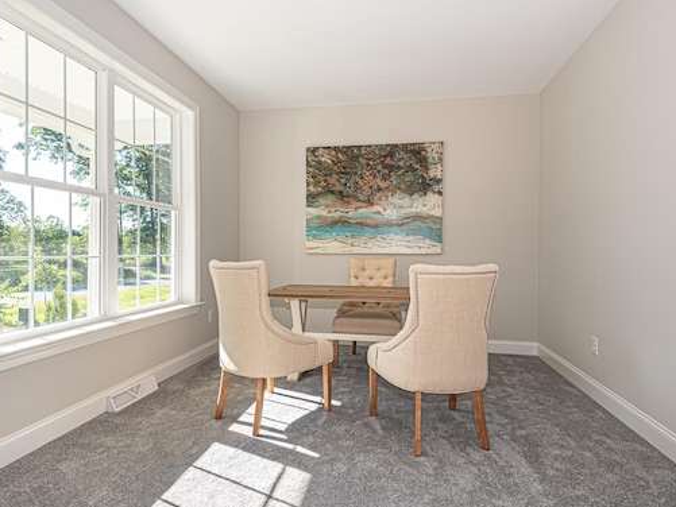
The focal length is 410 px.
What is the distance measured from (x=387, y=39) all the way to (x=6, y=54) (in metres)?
2.45

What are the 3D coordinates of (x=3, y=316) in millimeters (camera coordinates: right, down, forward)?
(-1691, 318, 1938)

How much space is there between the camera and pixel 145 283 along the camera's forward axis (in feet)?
10.1

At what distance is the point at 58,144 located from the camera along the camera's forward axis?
7.51 feet

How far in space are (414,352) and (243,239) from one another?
10.1 ft

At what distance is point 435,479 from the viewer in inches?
71.3

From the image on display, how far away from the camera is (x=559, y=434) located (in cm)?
231

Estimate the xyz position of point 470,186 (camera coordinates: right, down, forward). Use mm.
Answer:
(1361, -687, 4340)

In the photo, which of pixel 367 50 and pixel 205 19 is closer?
pixel 205 19

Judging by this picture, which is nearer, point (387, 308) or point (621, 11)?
point (621, 11)

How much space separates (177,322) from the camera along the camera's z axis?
335 cm

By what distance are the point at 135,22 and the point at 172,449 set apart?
282cm

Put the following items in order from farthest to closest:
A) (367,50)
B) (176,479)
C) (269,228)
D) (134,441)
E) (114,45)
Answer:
(269,228)
(367,50)
(114,45)
(134,441)
(176,479)

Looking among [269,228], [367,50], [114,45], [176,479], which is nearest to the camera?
[176,479]

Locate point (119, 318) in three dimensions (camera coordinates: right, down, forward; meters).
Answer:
(-1.51, 0.45, 2.70)

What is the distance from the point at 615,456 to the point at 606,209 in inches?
61.0

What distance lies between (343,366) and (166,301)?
1649 mm

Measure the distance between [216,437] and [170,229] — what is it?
77.7 inches

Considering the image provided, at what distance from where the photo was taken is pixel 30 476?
66.8 inches

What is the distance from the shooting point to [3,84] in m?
1.97

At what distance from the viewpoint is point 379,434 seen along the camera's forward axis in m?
2.25

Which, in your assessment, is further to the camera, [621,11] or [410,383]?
[621,11]

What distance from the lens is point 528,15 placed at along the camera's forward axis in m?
2.89
